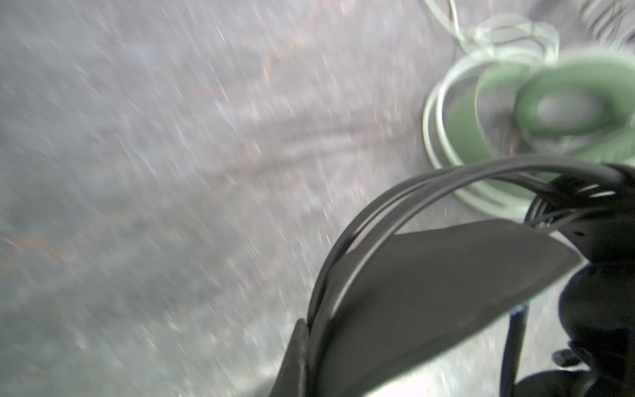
the surface at column 191, row 82 observed depth - 22.5 centimetres
lens-to-surface at column 58, row 343 distance - 15.1 centimetres
more distant of the surface at column 257, row 22 / the surface at column 220, row 270 - the surface at column 257, row 22
distance camera to the surface at column 206, row 219 - 19.2 centimetres
the surface at column 58, row 343 / the surface at column 206, row 219 distance - 11.9 centimetres
the surface at column 229, row 257 z-depth - 18.7 centimetres
depth at the surface at column 258, row 267 - 19.0 centimetres
the surface at column 191, row 82 → the surface at column 229, row 257 length - 17.0 centimetres
